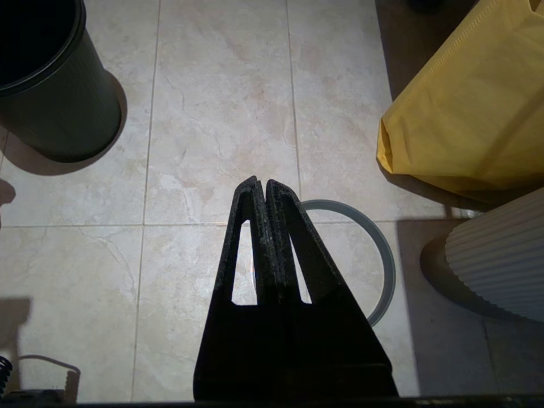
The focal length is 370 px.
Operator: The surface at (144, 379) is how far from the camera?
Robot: 22.5 inches
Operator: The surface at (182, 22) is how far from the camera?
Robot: 30.6 inches
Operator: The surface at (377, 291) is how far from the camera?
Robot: 25.5 inches
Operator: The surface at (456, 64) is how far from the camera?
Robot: 20.1 inches
